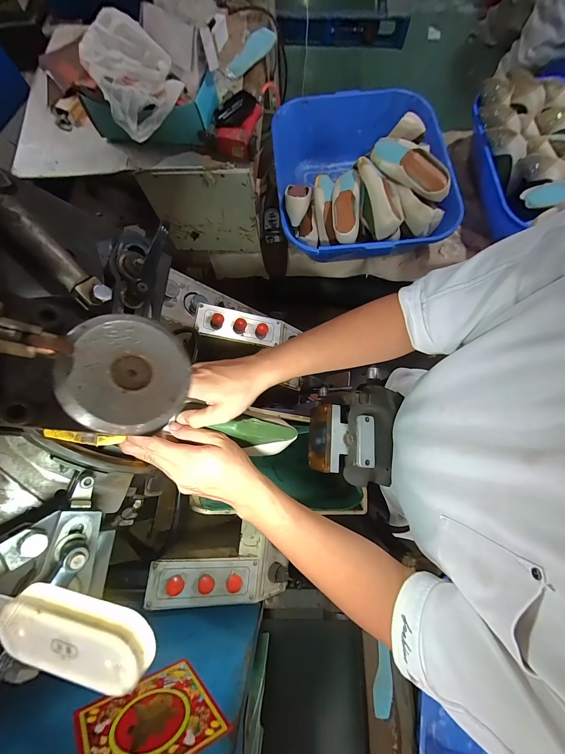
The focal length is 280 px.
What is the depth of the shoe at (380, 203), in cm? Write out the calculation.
Edge pixels: (367, 157), (376, 240)
Physical size parallel to the image plane ≈ 23.3 cm
Apparent size = √((376 - 367)² + (240 - 157)²) = 83 px
Depth = focal length · physical size / apparent size = 280 · 23.3 / 83 = 78.6 cm
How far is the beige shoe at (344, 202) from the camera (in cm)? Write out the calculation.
Edge pixels: (346, 171), (346, 244)
Physical size parallel to the image plane ≈ 21.0 cm
Apparent size = 244 - 171 = 73 px
Depth = focal length · physical size / apparent size = 280 · 21.0 / 73 = 80.5 cm
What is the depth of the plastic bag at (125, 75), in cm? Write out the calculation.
Edge pixels: (86, 29), (167, 116)
Physical size parallel to the image plane ≈ 26.1 cm
Apparent size = √((167 - 86)² + (116 - 29)²) = 119 px
Depth = focal length · physical size / apparent size = 280 · 26.1 / 119 = 61.4 cm
